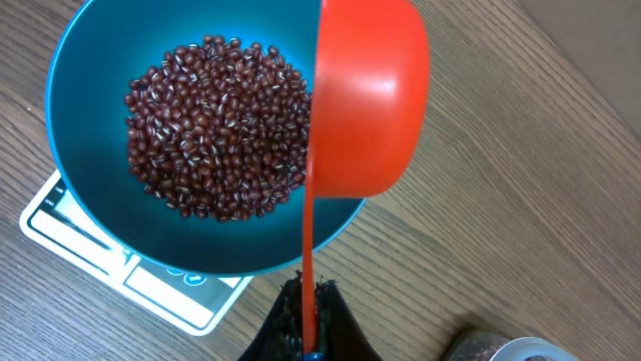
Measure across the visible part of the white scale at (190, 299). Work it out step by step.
Physical span ≈ 15.1 cm
Edge pixels: (31, 201), (227, 309)
Apparent span = √((227 − 31)² + (309 − 201)²) = 224 px
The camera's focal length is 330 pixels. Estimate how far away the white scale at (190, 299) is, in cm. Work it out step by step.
Distance from the camera = focal length × physical span ÷ apparent span = 330 × 15.1 ÷ 224 = 22.2 cm
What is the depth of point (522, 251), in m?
0.33
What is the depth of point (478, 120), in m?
0.32
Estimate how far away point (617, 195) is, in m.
0.36
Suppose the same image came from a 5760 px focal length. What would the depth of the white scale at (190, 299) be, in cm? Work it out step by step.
Distance from the camera = focal length × physical span ÷ apparent span = 5760 × 15.1 ÷ 224 = 388.3 cm
